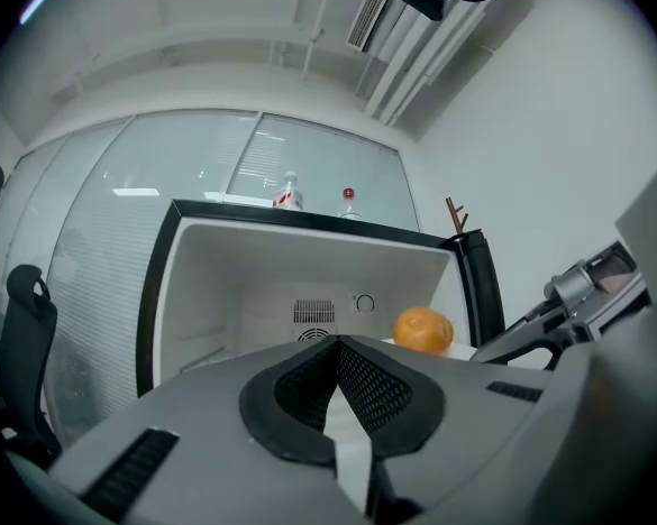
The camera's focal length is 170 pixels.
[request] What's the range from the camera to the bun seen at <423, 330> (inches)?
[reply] 7
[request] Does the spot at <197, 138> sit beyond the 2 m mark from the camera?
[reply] No
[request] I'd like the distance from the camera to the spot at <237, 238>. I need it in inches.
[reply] 7
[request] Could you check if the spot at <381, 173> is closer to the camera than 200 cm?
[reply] Yes
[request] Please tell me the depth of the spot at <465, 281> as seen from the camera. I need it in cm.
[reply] 21
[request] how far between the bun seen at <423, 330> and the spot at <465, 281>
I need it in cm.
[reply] 11
